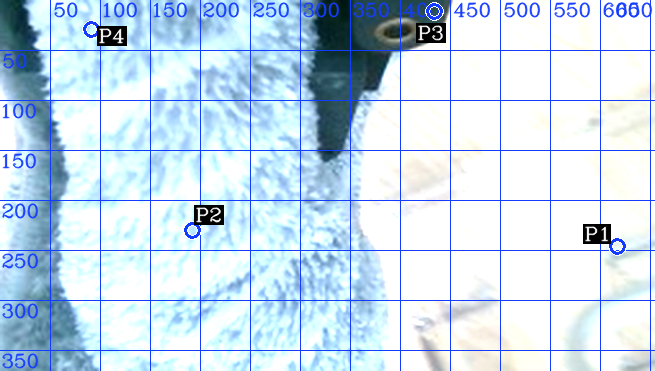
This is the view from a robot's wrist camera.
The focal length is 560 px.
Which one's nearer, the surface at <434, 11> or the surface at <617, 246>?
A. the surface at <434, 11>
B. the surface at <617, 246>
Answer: A
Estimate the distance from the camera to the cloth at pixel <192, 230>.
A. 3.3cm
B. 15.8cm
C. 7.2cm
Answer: C
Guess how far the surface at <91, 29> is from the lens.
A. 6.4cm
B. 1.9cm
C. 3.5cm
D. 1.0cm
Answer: A
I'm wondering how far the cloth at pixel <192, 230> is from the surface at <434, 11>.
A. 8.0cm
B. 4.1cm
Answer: B
